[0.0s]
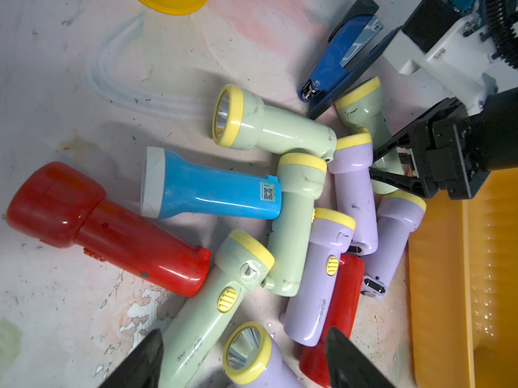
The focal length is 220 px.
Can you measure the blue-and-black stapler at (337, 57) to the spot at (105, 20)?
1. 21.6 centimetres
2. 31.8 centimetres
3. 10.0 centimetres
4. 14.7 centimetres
1.
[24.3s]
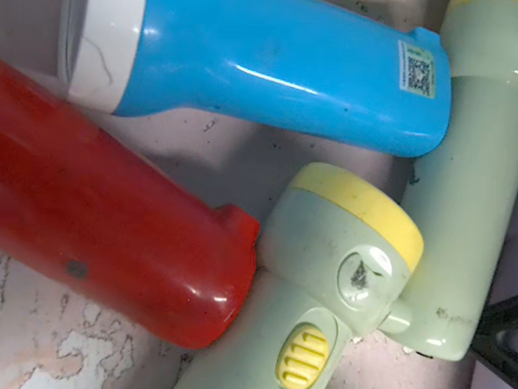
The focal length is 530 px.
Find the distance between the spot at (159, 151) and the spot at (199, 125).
1.5 centimetres
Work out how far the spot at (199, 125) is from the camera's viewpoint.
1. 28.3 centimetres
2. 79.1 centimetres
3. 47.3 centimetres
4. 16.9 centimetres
4.
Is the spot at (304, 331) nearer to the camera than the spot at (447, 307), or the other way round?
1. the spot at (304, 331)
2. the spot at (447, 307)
1.
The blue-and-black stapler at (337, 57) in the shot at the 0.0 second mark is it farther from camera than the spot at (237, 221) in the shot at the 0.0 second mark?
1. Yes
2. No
1.
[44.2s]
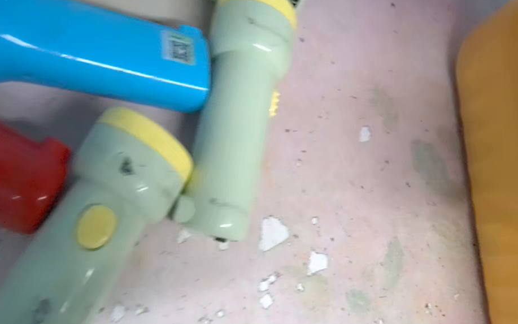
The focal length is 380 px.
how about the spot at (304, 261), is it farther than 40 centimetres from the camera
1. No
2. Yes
1.
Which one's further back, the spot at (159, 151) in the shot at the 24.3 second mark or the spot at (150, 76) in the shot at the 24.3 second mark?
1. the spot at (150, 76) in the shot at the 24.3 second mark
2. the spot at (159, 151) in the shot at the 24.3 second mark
2.
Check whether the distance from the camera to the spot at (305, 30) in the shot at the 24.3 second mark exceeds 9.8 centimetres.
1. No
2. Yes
2.
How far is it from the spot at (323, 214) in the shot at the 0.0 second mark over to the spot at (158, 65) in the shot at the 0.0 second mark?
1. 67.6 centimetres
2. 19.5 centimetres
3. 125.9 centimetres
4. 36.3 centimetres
2.
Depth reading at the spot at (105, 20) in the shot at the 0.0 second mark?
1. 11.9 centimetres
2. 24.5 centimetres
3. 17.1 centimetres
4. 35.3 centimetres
3.
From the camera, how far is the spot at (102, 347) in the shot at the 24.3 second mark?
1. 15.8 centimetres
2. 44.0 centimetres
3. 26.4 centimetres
1.
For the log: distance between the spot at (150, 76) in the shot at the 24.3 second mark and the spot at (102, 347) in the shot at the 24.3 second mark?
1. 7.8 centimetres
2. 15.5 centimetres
1.
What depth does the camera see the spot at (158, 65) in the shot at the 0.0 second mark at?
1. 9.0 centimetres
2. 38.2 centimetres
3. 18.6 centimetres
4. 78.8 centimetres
3.
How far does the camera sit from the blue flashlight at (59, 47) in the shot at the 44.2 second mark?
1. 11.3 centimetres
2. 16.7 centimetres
2.
